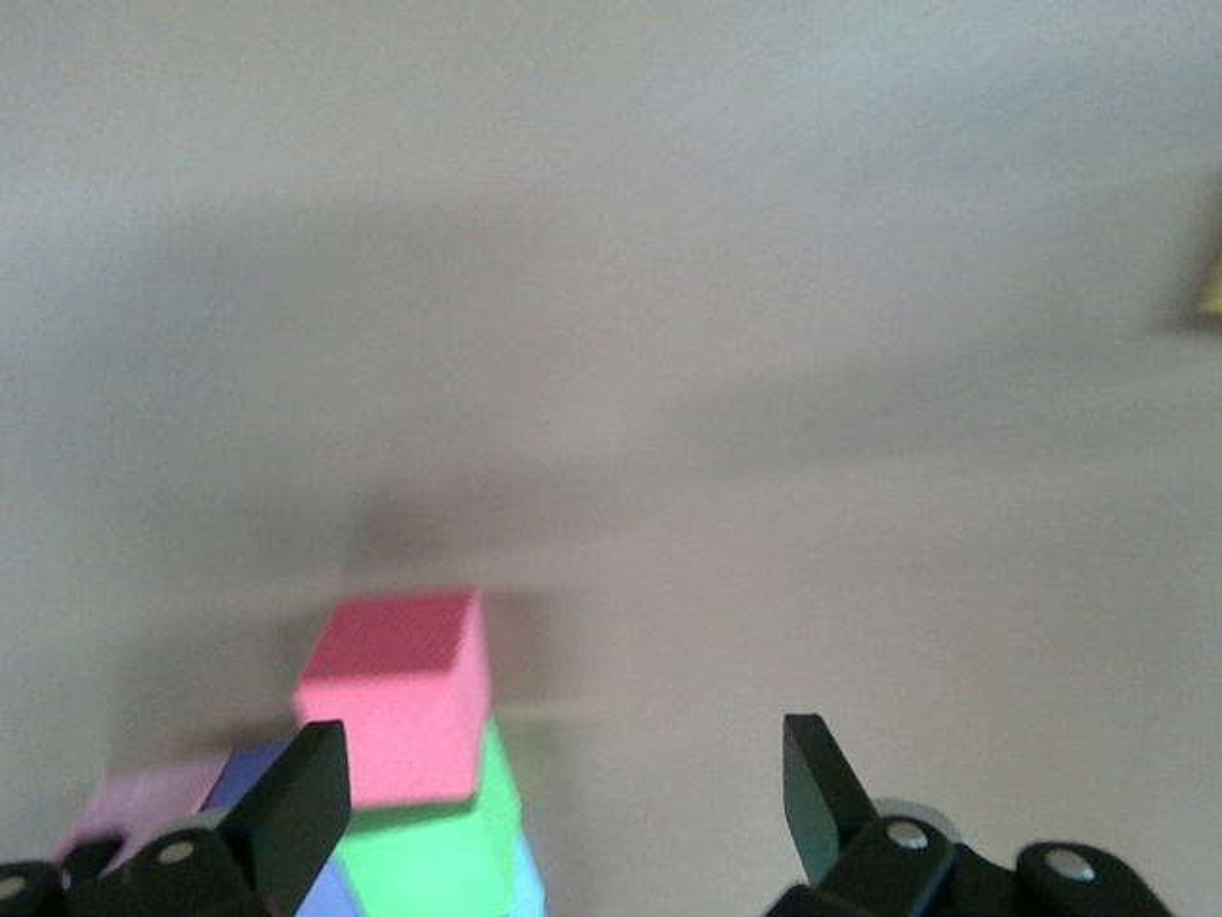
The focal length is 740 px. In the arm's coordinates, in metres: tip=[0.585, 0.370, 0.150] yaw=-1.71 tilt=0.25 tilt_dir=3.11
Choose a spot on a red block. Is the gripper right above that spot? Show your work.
Red block: pixel (396, 667)
Spot straight below the gripper: (574, 478)
Offset right in the image ~ -0.065 m
Offset up in the image ~ -0.053 m
Image right, in the arm's axes = (cos(yaw), sin(yaw)) = (cos(-1.71), sin(-1.71)) = (-0.139, -0.990)
Image up, in the arm's axes = (-sin(yaw), cos(yaw)) = (0.990, -0.139)
Move = offset right * image right + offset up * image up = -0.065 * (-0.139, -0.990) + (-0.053) * (0.990, -0.139) = (-0.043, 0.072) m
Goal = tip + move = (0.585, 0.370) + (-0.043, 0.072) = (0.542, 0.442) m
Length of the move = sqrt((-0.043)**2 + 0.072**2) = 0.084 m
Lined up (within 0.02 m)? 0.084 >= 0.02, so no
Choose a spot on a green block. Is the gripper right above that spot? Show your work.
Green block: pixel (422, 860)
Spot straight below the gripper: (574, 478)
Offset right in the image ~ -0.064 m
Offset up in the image ~ -0.142 m
Image right, in the arm's axes = (cos(yaw), sin(yaw)) = (cos(-1.71), sin(-1.71)) = (-0.139, -0.990)
Image up, in the arm's axes = (-sin(yaw), cos(yaw)) = (0.990, -0.139)
Move = offset right * image right + offset up * image up = -0.064 * (-0.139, -0.990) + (-0.142) * (0.990, -0.139) = (-0.132, 0.083) m
Goal = tip + move = (0.585, 0.370) + (-0.132, 0.083) = (0.453, 0.453) m
Length of the move = sqrt((-0.132)**2 + 0.083**2) = 0.156 m
Lined up (within 0.02 m)? 0.156 >= 0.02, so no
